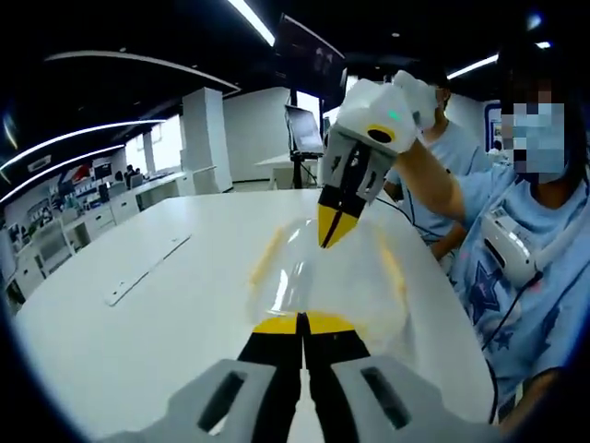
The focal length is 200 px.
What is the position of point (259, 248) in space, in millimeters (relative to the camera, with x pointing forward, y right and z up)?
(386, -82, -57)

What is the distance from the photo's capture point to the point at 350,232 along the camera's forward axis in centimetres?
41.8

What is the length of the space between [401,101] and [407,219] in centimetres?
40.3

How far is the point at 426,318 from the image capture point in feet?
0.597

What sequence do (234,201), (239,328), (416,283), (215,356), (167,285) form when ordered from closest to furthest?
(215,356)
(239,328)
(416,283)
(167,285)
(234,201)

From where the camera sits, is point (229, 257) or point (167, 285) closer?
point (167, 285)

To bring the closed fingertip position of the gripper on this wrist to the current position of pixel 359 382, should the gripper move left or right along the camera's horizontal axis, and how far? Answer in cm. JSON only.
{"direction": "right", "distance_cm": 2.1}

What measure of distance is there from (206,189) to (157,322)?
4322 mm

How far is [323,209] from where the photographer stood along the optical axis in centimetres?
20.4

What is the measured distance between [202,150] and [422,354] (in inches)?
183.07

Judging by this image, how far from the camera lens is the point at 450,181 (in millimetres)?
277

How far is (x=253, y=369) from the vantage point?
0.049 m

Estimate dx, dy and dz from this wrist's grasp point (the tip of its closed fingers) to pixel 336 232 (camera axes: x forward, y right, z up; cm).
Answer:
(8.5, 4.2, 3.8)

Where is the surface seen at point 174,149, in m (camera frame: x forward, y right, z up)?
(4.562, -3.658, 2.064)

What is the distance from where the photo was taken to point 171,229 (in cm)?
52.3

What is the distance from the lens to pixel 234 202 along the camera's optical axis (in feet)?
2.381

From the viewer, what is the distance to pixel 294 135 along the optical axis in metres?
0.832

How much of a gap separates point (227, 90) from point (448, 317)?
547.9cm

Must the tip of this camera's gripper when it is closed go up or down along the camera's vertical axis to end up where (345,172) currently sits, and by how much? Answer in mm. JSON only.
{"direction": "up", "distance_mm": 101}

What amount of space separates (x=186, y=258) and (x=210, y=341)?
0.232 m

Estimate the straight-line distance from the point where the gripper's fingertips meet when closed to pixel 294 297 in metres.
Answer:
0.139

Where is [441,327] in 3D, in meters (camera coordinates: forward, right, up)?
(0.163, 0.172, -0.130)

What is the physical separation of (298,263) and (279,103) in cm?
483.6

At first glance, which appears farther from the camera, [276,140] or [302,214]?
[276,140]

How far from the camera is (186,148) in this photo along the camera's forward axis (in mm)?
3830

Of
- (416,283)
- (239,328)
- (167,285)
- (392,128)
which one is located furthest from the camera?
(167,285)

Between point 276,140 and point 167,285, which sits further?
point 276,140
